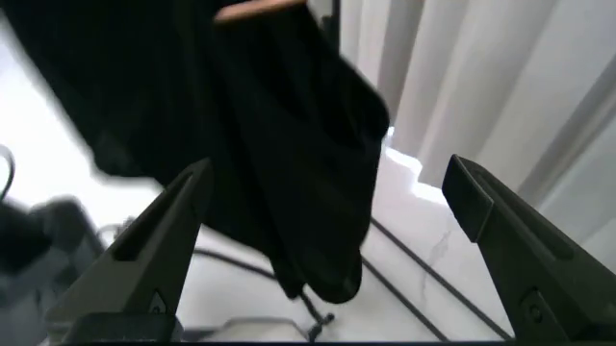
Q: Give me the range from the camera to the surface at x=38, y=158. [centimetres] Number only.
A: 147.4
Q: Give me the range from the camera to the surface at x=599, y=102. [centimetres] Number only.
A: 75.7
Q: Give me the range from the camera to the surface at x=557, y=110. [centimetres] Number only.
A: 83.0
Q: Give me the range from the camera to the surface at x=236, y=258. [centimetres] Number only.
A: 110.7
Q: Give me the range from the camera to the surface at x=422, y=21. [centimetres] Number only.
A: 101.2
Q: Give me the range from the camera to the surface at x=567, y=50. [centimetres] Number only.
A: 75.2
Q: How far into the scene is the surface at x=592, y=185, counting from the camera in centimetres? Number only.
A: 84.9
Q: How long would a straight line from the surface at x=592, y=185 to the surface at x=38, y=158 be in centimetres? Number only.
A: 216.5
